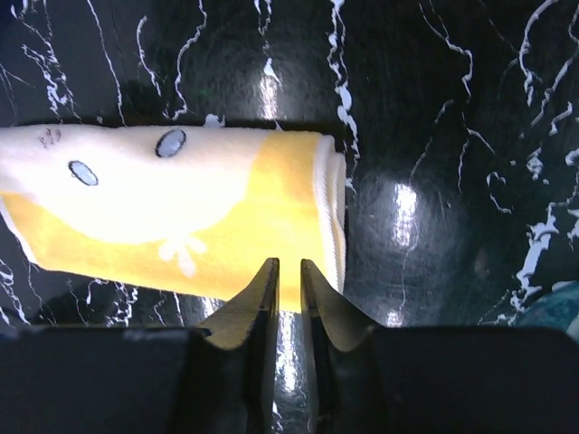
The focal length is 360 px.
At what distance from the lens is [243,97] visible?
0.629ft

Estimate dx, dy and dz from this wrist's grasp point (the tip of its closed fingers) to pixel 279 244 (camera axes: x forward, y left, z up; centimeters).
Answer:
(5.2, 0.6, 0.6)

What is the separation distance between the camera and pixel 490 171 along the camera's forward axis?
17.0 cm

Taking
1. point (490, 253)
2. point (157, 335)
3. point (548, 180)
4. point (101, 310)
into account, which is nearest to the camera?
point (157, 335)

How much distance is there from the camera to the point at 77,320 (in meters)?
0.35

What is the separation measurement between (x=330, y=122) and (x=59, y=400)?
172 mm

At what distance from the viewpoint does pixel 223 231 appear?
21.3cm

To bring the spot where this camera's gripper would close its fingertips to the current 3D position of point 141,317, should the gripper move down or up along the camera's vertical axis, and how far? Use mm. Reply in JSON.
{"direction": "down", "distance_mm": 67}

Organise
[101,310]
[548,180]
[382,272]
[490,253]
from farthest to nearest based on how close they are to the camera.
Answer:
[101,310] → [382,272] → [490,253] → [548,180]

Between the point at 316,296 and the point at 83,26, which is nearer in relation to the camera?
the point at 316,296

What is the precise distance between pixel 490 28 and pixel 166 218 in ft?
0.64

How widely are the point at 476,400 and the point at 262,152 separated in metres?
0.16

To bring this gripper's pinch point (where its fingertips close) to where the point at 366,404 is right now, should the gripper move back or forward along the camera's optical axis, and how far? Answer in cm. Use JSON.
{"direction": "back", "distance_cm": 9.8}

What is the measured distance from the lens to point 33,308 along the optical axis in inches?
14.37

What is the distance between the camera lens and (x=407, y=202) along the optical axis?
0.625 ft

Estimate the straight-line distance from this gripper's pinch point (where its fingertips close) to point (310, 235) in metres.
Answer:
0.04

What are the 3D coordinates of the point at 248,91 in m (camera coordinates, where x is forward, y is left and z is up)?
(0.190, 0.024, 0.069)

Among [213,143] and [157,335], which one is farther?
[213,143]

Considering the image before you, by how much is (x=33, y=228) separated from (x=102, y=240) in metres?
0.06

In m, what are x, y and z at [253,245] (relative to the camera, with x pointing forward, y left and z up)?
(0.210, 0.023, -0.014)

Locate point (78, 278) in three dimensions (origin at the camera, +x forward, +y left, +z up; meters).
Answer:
(0.316, 0.193, -0.051)

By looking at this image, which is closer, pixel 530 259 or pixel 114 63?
pixel 530 259

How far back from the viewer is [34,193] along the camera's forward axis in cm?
24.7

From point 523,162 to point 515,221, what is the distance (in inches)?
1.22

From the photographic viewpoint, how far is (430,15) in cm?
15.0

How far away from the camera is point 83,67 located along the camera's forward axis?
21.4 cm

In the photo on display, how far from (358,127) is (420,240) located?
7.2 centimetres
